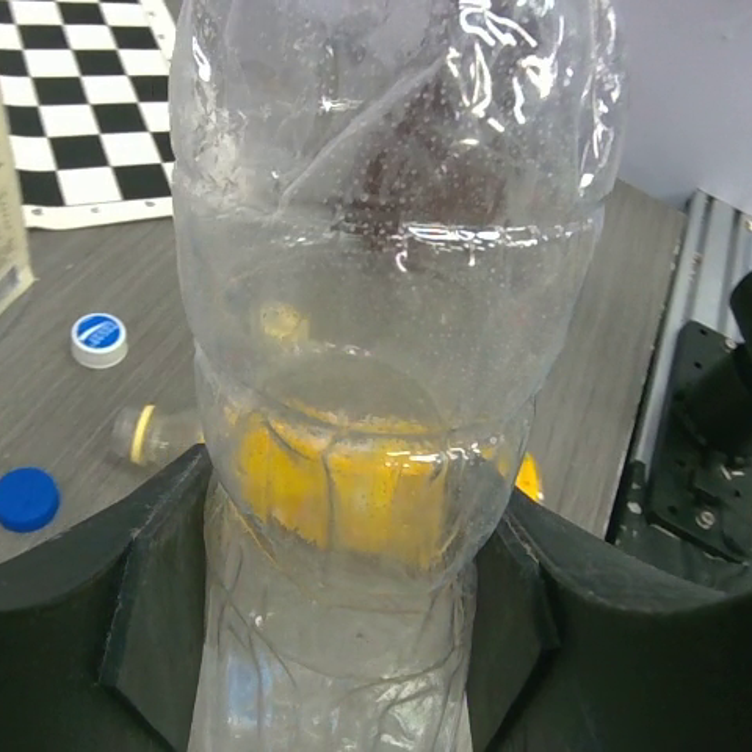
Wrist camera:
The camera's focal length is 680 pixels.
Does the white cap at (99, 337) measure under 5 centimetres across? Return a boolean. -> True
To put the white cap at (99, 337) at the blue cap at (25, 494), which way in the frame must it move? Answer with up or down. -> Down.
